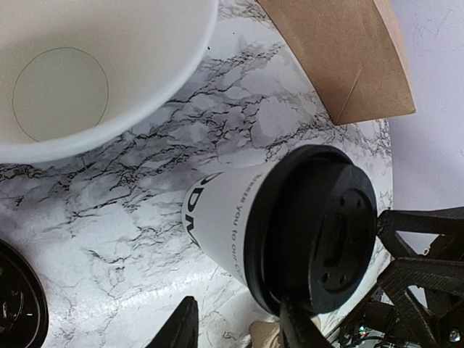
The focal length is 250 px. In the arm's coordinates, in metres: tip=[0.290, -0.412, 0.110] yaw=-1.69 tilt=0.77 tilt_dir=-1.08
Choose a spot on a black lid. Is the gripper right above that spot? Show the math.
Black lid: at (309, 239)
Going straight down, the gripper lands at: (155, 249)
Gap right in the image ≈ 0.012 m
Gap up in the image ≈ 0.032 m
Image right, in the arm's axes = (cos(yaw), sin(yaw)) = (cos(-1.69), sin(-1.69)) = (-0.119, -0.993)
Image up, in the arm's axes = (-sin(yaw), cos(yaw)) = (0.993, -0.119)
Move = gap right × image right + gap up × image up = 0.012 × (-0.119, -0.993) + 0.032 × (0.993, -0.119) = (0.030, -0.016) m
Goal = tip + move = (0.290, -0.412) + (0.030, -0.016) = (0.320, -0.428) m
Length of the move = √(0.030² + (-0.016)²) = 0.034 m
Lined up (within 0.02 m)? 0.034 ≥ 0.02, so no
